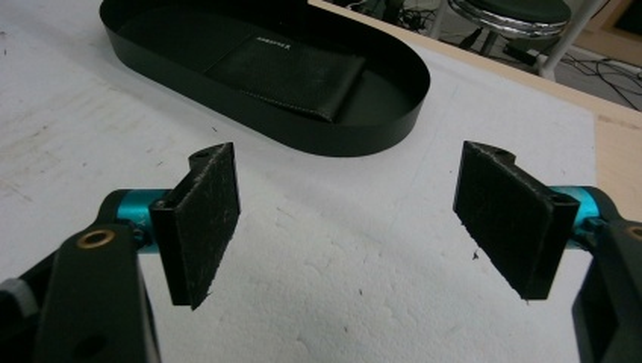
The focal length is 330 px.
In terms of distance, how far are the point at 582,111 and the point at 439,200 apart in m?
0.206

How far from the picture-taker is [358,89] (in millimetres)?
285

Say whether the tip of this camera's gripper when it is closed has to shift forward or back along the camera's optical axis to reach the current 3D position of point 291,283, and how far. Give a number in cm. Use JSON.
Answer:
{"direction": "forward", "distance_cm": 5.6}

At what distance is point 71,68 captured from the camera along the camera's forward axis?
26.5cm

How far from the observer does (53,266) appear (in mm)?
63

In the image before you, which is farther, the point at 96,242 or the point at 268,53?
the point at 268,53

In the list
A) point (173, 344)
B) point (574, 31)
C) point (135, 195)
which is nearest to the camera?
point (135, 195)

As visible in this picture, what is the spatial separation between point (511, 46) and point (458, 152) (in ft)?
6.053

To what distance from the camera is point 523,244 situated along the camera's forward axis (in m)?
0.082

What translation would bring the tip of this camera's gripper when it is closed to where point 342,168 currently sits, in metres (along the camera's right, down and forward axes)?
(0.007, -0.018, 0.113)

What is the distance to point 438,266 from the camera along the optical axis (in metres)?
0.184

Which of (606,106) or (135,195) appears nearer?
(135,195)

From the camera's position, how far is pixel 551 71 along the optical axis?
4.783 ft

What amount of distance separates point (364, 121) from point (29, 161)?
22.4 cm

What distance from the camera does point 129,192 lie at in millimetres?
92

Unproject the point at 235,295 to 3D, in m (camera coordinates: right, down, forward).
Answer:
(-0.041, 0.056, 0.161)

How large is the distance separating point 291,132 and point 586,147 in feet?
0.804

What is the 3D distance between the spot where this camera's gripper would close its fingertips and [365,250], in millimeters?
81

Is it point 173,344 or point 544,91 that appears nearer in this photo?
point 173,344

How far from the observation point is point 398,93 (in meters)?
0.286

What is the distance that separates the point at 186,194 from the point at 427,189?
0.176 meters

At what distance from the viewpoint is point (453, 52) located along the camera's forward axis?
38.6 cm

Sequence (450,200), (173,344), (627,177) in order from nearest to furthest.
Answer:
1. (173,344)
2. (450,200)
3. (627,177)

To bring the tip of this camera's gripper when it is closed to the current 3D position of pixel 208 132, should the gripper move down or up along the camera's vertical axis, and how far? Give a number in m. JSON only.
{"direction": "up", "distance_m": 0.044}

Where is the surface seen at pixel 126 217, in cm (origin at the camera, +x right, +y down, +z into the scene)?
(-5.0, 0.9, 8.4)

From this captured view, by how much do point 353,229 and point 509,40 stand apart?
1.996 m

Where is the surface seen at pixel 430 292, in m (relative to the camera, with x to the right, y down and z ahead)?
(0.059, 0.058, 0.174)
